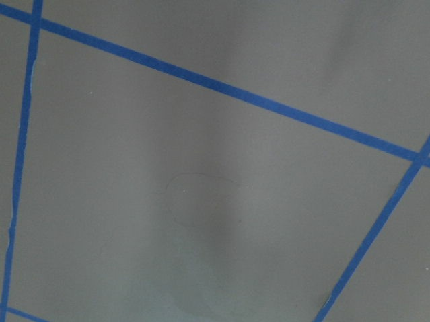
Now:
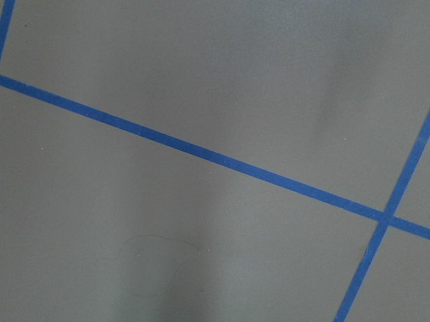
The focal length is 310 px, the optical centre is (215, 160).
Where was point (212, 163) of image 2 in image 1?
[253, 105]
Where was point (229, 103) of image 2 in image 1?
[271, 44]
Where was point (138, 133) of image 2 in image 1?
[181, 76]
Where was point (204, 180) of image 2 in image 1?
[244, 122]
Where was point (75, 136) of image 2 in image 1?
[121, 79]
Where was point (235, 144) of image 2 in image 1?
[276, 87]
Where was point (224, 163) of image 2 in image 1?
[264, 105]
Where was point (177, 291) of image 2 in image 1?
[218, 220]
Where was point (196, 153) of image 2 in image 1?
[236, 96]
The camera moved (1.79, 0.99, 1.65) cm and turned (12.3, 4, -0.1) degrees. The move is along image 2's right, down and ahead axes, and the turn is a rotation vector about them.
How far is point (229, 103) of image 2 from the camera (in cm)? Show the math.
Match in image 1: (271, 44)
Lens distortion: small
With the camera's turn undone = (271, 44) rotated by (-12.3, -4, 0.1) degrees = (247, 116)
Disparity in x = 247 - 229 = 18 px
Pixels from centre = 247 - 215 = 32 px
Depth = (focal length * move right - pixels from centre * move ahead) / disparity = (310 * 1.79 - 32 * 1.65) / 18 = (554.9 - 52.8) / 18 = 502.1 / 18 = 27.9 cm
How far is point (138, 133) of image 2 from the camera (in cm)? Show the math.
Match in image 1: (181, 76)
Lens distortion: small
With the camera's turn undone = (181, 76) rotated by (-12.3, -4, 0.1) degrees = (160, 144)
Disparity in x = 160 - 138 = 22 px
Pixels from centre = 160 - 215 = -55 px
Depth = (focal length * move right - pixels from centre * move ahead) / disparity = (310 * 1.79 - (-55) * 1.65) / 22 = (554.9 - (-90.75)) / 22 = 645.65 / 22 = 29.3 cm
